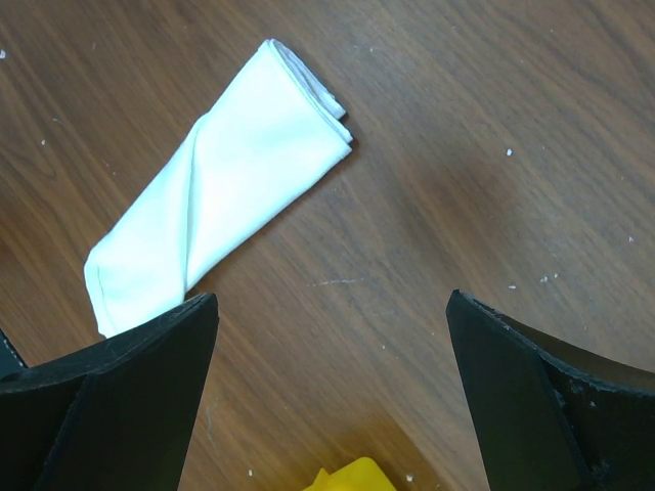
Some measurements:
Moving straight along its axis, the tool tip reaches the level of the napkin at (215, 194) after 5.5 in.
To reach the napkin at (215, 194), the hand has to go left.
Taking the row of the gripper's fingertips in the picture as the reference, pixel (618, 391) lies below it.
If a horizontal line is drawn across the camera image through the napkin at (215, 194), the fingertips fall below it.
